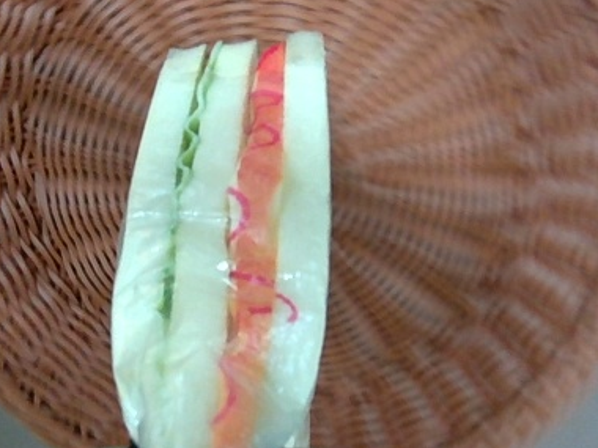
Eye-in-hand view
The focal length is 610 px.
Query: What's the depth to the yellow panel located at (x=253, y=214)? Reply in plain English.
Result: I can't spot any yellow panel.
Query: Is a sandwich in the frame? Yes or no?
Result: yes
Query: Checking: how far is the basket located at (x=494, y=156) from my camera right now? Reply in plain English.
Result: Approximately 25.9 centimetres.
